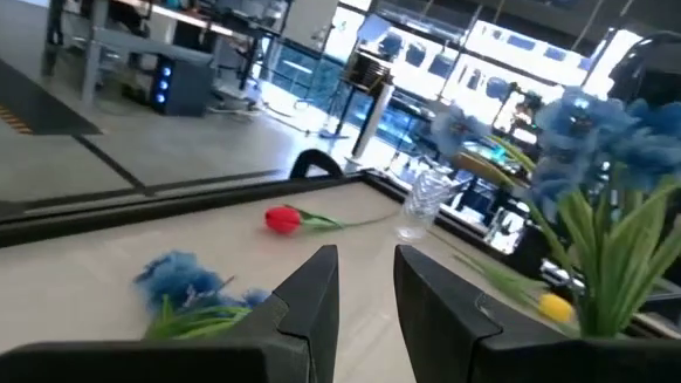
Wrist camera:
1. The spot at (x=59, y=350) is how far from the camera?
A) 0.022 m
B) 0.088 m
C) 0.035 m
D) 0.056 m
C
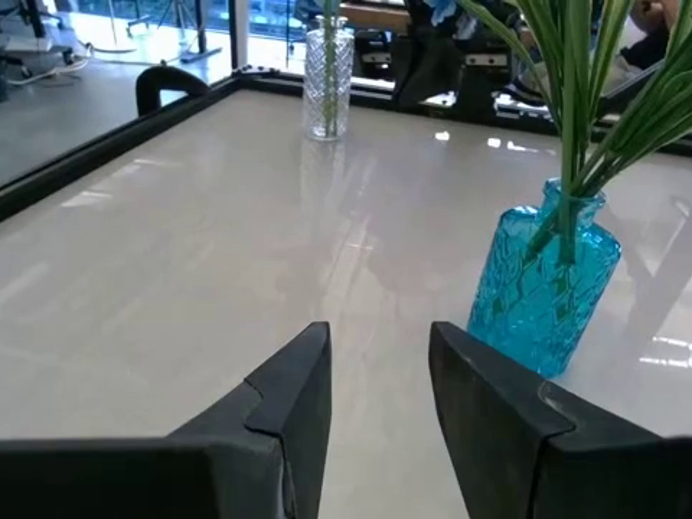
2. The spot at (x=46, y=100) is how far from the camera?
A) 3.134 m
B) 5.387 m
A
